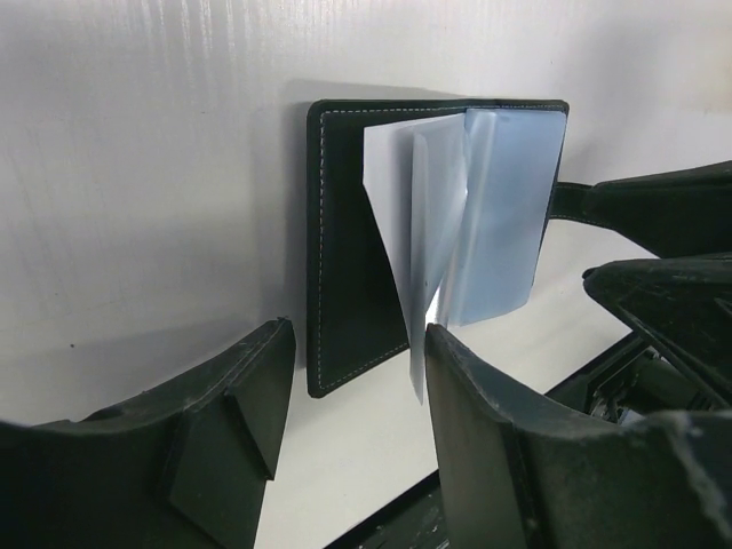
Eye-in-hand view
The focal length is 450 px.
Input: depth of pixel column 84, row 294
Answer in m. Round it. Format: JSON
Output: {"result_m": 0.12}
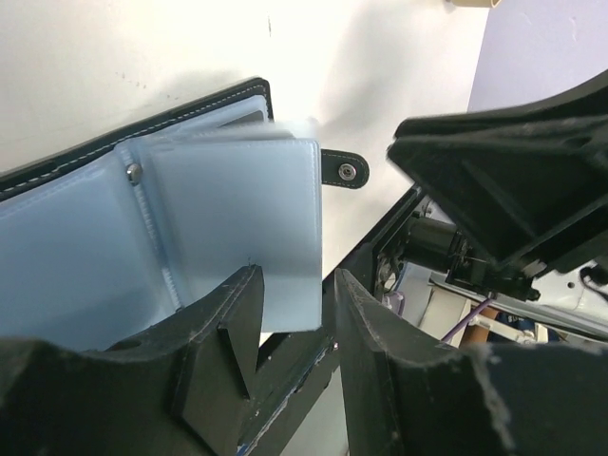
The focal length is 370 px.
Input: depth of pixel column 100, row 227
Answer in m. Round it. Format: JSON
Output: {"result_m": 0.12}
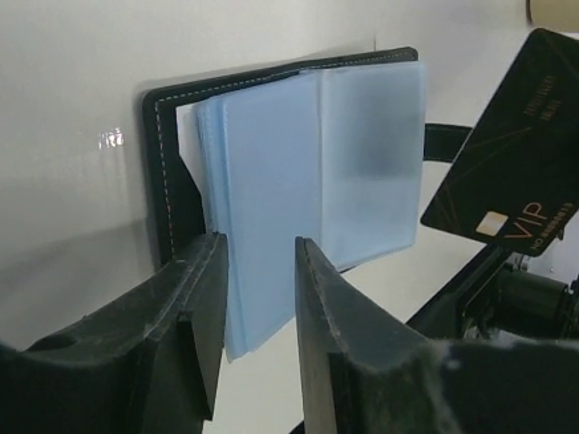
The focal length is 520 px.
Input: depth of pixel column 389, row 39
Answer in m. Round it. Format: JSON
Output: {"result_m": 0.26}
